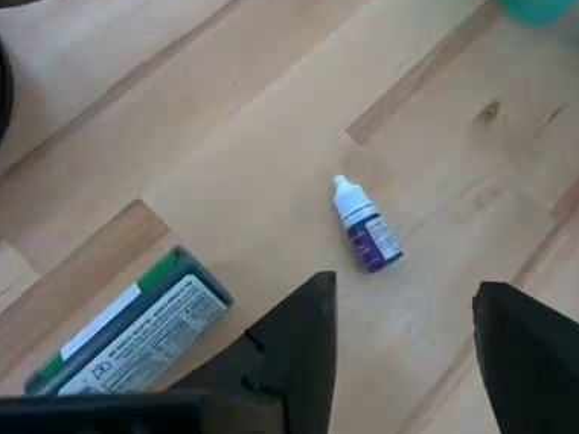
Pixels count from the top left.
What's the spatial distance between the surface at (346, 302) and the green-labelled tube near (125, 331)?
Close to 95 millimetres.
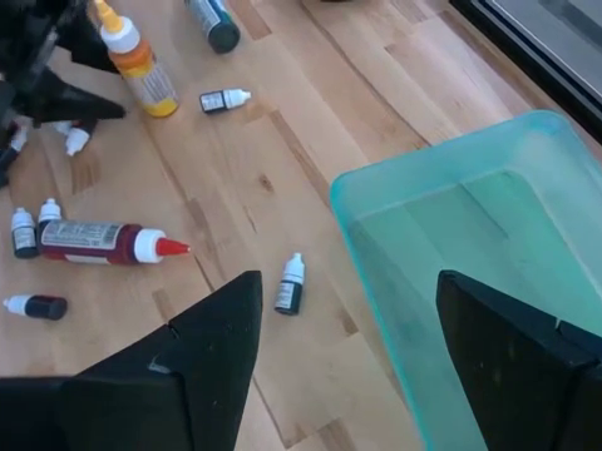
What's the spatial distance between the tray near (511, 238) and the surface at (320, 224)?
Close to 159 millimetres.
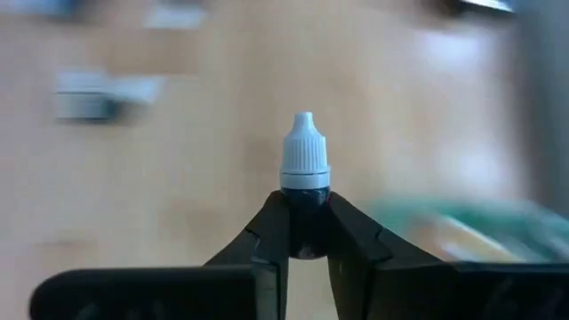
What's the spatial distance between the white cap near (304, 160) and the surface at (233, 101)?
Close to 192 millimetres.
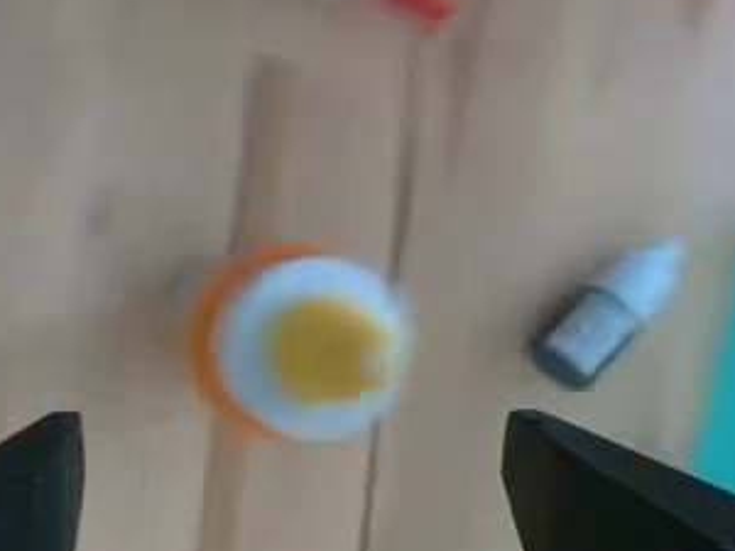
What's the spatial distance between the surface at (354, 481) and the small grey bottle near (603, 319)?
Close to 79 millimetres.
